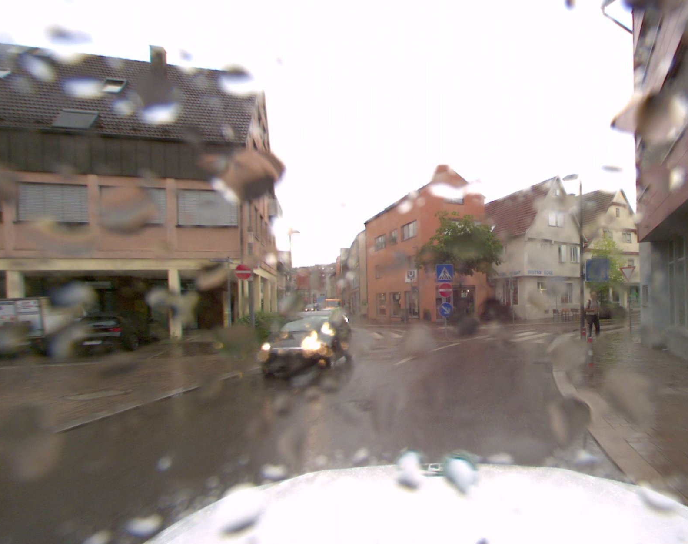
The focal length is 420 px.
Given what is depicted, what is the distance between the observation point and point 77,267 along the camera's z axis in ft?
63.9

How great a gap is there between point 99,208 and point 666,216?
2023 cm

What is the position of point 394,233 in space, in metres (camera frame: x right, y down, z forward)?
(5.05, -3.45, 39.18)

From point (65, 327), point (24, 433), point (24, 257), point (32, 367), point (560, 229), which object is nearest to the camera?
point (24, 433)

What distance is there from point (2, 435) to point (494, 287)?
33.4 m

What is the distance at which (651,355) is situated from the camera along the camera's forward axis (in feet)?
31.9

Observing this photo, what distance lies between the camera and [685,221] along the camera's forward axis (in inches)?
333

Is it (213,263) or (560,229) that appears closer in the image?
(213,263)

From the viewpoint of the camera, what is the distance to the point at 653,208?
9334 mm

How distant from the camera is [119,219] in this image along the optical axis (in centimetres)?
1976

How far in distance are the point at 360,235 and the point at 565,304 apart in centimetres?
2599

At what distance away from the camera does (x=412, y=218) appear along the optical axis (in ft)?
114

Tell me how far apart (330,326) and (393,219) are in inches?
1191

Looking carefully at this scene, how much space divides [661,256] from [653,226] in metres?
2.84

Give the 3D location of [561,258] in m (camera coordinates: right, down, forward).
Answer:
(18.34, -1.19, 32.45)

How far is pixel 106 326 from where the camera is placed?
16.7 m

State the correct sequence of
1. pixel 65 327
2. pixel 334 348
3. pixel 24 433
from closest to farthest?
1. pixel 24 433
2. pixel 334 348
3. pixel 65 327

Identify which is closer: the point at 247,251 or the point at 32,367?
the point at 32,367

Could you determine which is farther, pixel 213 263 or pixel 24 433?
pixel 213 263

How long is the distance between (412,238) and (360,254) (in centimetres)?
1693

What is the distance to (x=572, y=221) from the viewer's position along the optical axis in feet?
108

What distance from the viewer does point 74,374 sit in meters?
13.3

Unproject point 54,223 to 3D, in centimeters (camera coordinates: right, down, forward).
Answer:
(-1097, -178, 1974)
